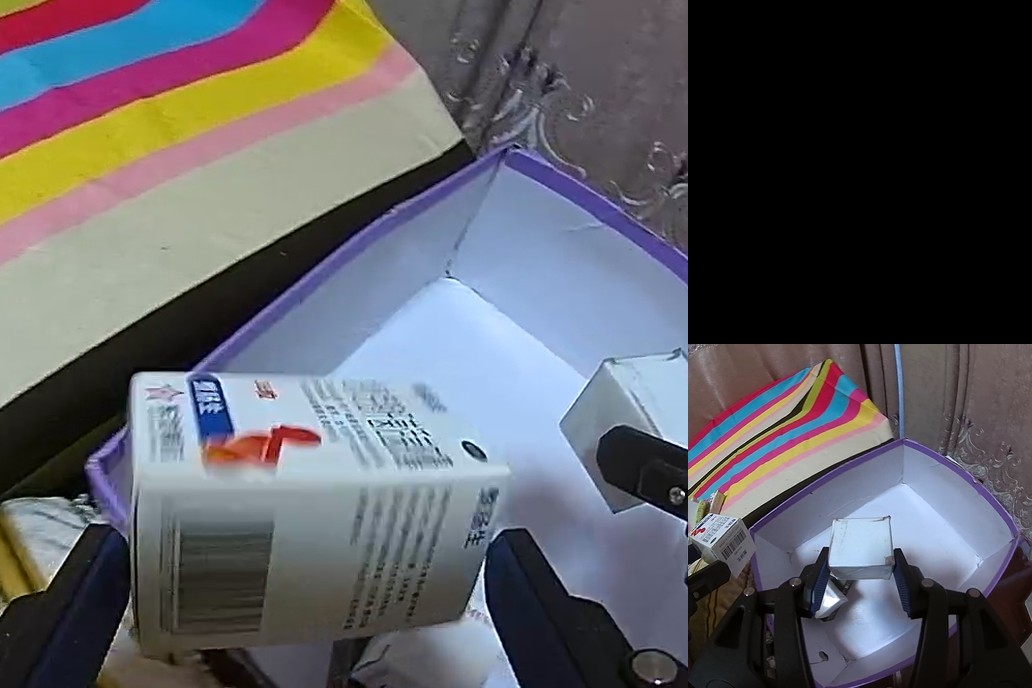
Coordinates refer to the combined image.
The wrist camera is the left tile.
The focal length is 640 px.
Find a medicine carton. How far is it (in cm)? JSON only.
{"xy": [307, 500], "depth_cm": 9.8}
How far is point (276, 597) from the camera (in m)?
0.11
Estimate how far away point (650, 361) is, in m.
0.19
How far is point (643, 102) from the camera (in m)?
0.79
